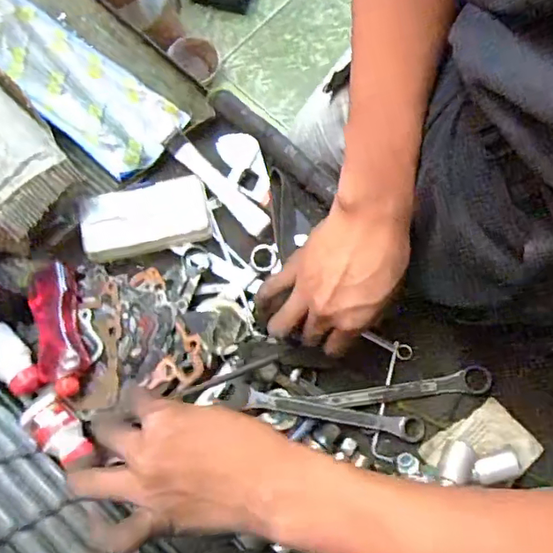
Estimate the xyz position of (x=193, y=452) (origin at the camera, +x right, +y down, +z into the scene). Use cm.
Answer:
(-5.0, 10.5, 31.2)

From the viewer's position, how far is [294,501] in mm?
300

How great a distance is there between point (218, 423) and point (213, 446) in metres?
0.014

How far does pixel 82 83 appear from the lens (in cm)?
56.4

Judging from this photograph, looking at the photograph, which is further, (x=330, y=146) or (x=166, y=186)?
(x=330, y=146)

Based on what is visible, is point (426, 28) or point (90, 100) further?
point (90, 100)

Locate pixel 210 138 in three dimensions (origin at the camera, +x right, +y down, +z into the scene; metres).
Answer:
(-0.070, -0.146, 0.553)

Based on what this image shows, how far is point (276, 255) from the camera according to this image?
51.6cm

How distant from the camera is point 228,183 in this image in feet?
1.767

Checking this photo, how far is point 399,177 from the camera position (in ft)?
1.249

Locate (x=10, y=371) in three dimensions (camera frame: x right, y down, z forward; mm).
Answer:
(-241, 86, 472)

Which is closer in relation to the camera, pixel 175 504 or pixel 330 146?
pixel 175 504

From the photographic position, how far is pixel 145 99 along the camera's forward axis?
0.566m

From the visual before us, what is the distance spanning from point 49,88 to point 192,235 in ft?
0.732

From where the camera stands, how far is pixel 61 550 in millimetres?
351

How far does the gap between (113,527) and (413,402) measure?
0.985 ft

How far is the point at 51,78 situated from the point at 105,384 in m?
0.327

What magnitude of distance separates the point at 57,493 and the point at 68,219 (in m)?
0.267

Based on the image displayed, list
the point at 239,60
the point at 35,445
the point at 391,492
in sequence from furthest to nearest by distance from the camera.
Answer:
the point at 239,60 → the point at 35,445 → the point at 391,492

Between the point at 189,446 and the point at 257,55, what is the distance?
51.00 inches

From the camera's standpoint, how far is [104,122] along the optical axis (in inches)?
21.84

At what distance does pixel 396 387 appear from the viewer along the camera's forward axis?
49.6 cm

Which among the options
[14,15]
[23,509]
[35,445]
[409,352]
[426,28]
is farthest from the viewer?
[14,15]
